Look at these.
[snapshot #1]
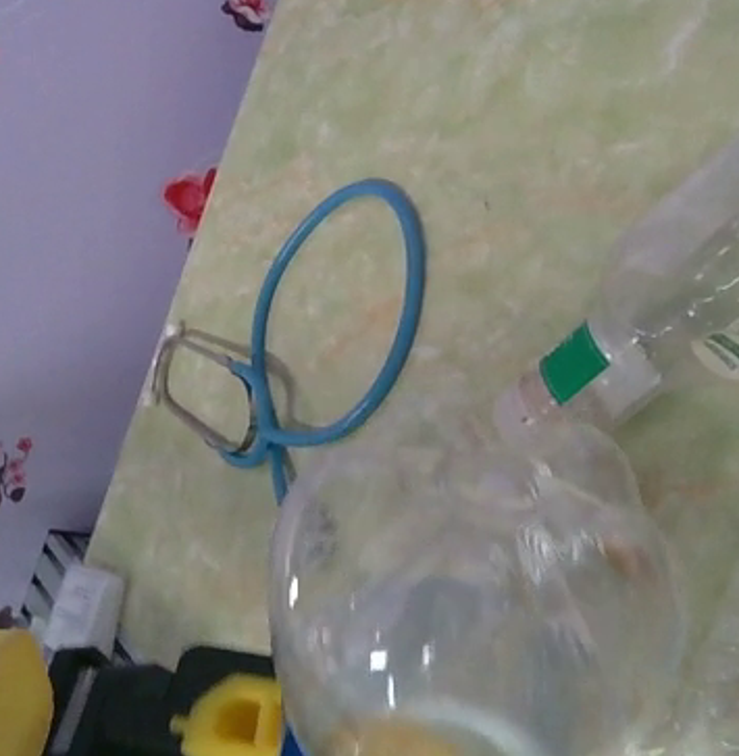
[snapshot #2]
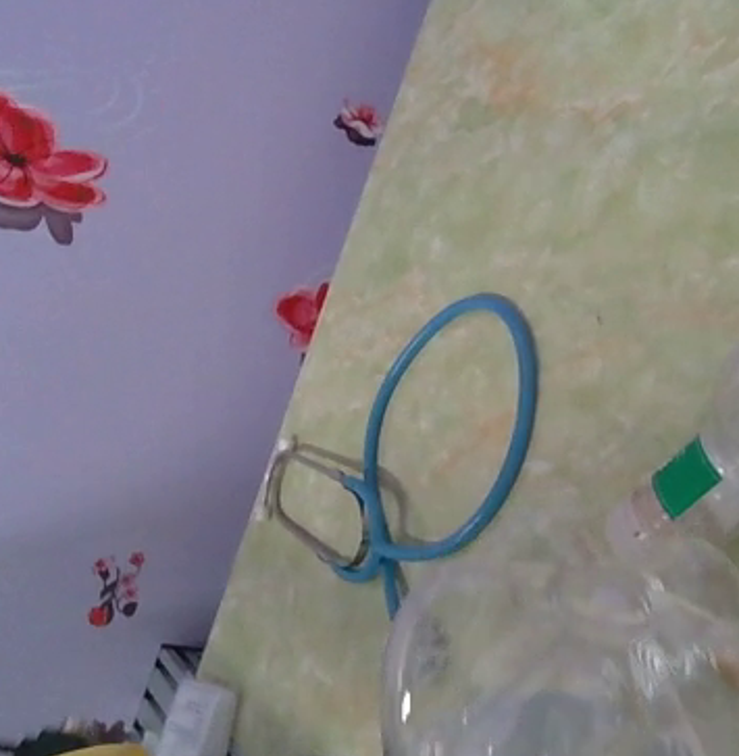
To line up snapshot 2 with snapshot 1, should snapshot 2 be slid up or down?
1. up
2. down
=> 1.
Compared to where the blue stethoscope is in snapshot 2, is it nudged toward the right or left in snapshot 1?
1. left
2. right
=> 1.
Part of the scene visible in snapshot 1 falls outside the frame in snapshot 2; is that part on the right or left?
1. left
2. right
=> 2.
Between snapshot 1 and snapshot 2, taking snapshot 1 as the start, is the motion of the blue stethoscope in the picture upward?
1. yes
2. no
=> 2.
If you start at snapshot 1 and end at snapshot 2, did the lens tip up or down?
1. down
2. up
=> 2.
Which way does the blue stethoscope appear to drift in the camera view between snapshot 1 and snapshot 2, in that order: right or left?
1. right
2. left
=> 1.
